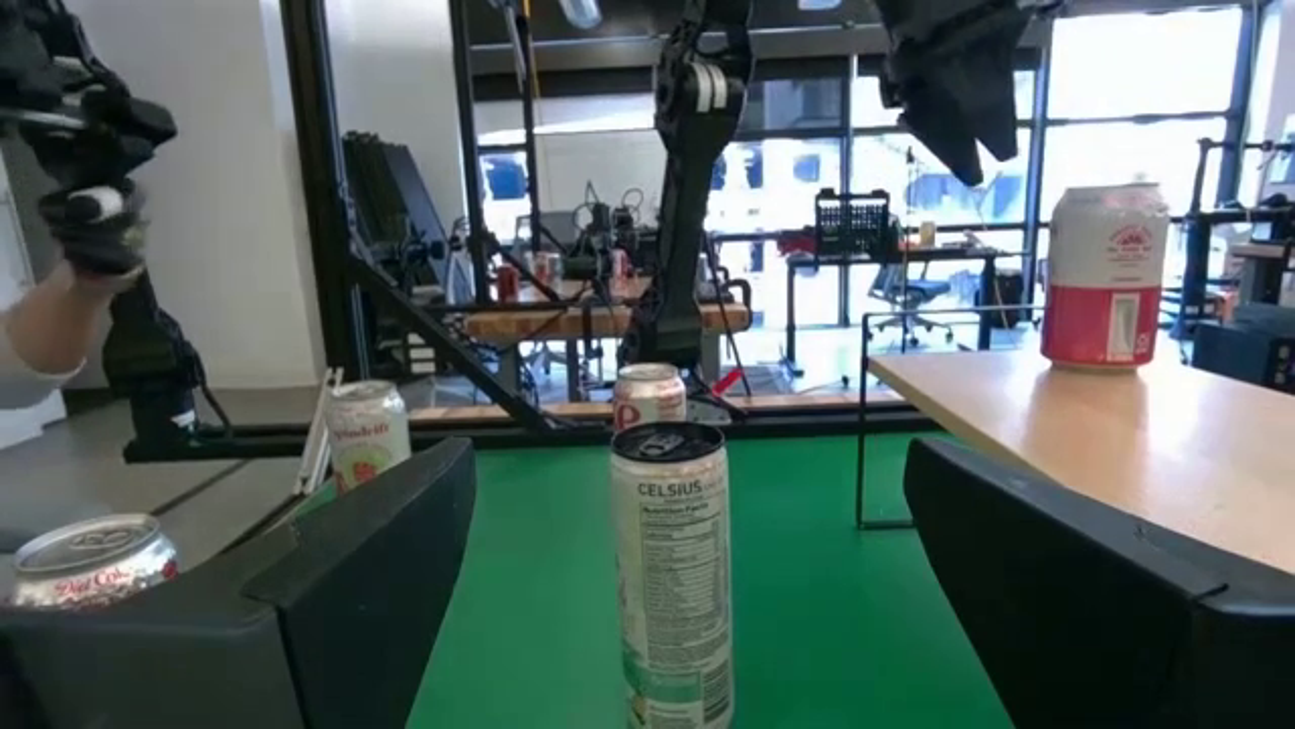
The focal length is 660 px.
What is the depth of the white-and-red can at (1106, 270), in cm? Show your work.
Real size ≈ 11.4 cm
Opposite edges: (1098, 366), (1113, 187)
Size in pixels = √((1113 − 1098)² + (366 − 187)²) = 180 px
Depth = focal length × real size ÷ size in pixels = 660 × 11.4 ÷ 180 = 41.8 cm
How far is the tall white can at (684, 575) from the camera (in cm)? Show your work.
Real size ≈ 4.7 cm
Opposite edges: (620, 577), (729, 575)
Size in pixels = √((729 − 620)² + (577 − 575)²) = 109 px
Depth = focal length × real size ÷ size in pixels = 660 × 4.7 ÷ 109 = 28.5 cm
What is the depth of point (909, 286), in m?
3.94
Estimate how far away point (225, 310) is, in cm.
368.2
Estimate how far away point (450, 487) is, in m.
0.10
